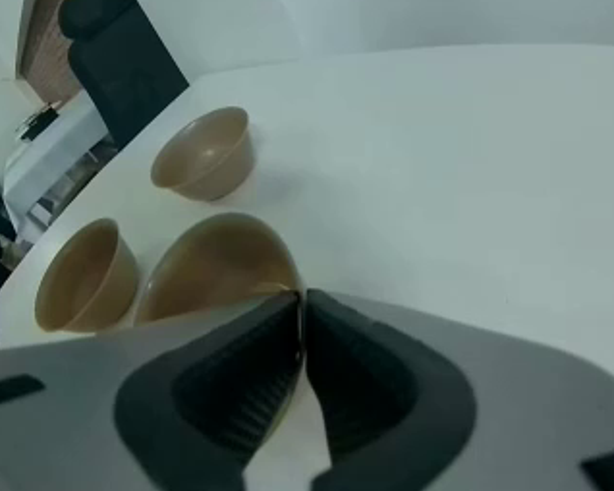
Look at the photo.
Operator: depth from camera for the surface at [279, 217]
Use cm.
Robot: 24.5 cm.
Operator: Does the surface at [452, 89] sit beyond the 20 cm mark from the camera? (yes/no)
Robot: Yes.
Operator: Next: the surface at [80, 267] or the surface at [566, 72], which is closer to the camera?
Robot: The surface at [566, 72].
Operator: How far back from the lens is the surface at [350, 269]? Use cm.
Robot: 19.8 cm.
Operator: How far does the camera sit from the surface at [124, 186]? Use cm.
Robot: 38.4 cm.
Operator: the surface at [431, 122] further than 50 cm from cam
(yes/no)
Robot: No.
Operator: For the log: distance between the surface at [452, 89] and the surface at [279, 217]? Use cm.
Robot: 21.0 cm.
